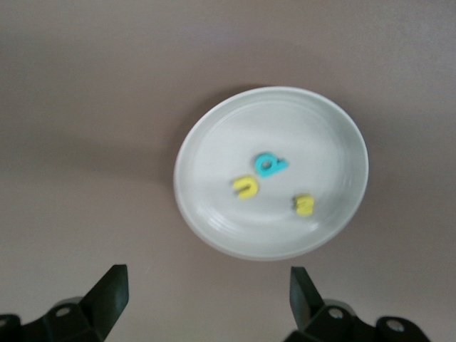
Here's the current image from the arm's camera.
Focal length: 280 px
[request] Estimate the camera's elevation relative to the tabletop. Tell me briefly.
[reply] It's 277 mm up.
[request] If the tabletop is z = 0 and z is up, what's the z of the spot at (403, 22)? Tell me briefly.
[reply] Its height is 0 mm.
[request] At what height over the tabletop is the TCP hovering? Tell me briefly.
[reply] I'd estimate 155 mm.
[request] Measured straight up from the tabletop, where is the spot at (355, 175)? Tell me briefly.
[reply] It's 17 mm up.
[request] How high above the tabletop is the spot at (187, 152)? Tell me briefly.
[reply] It's 22 mm up.
